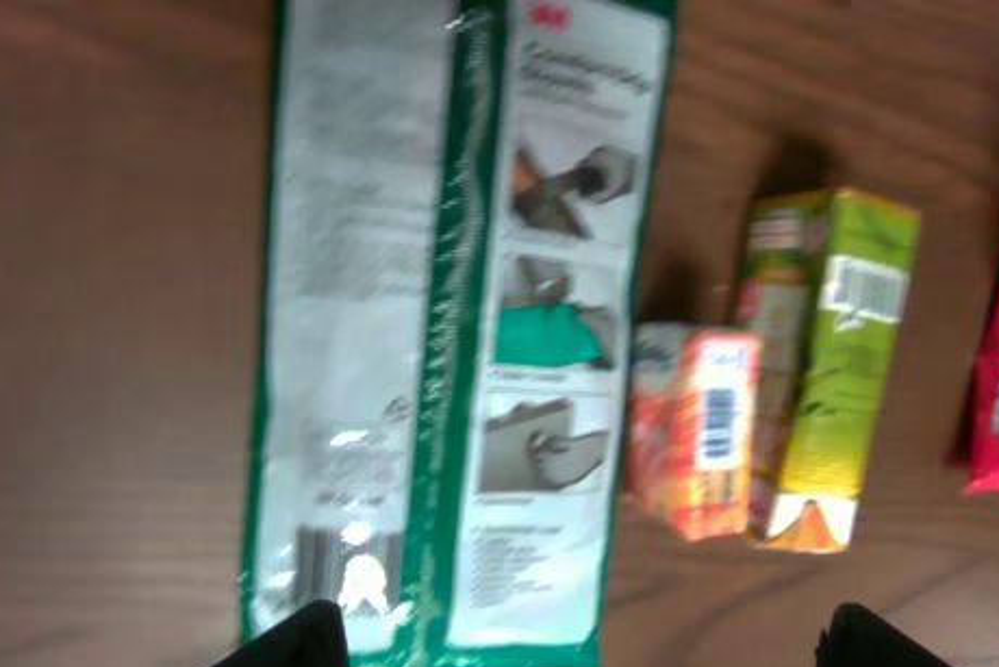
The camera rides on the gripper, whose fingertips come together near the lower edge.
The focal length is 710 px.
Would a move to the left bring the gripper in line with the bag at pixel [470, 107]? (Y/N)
Y.
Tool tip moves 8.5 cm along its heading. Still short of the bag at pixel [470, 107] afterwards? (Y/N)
Y.
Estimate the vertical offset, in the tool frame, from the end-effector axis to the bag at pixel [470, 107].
Up 5.4 cm.
